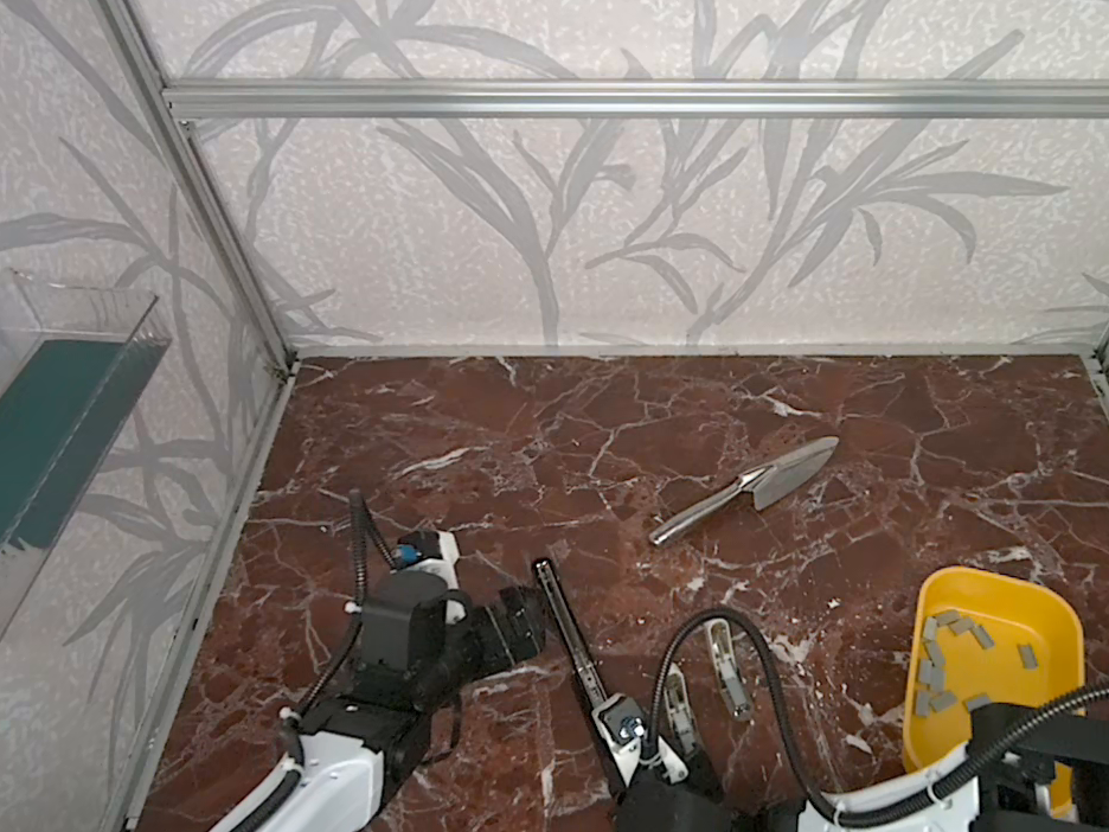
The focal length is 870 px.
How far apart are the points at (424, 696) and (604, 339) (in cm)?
66.7
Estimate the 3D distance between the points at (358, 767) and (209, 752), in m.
0.401
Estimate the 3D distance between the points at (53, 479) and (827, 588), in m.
0.749
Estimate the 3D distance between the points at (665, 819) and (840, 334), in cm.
80.2
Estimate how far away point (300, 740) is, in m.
0.594
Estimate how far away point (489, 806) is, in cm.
84.9
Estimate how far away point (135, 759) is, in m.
0.927
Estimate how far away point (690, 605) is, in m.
0.989
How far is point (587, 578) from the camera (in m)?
1.010
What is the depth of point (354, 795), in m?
0.584
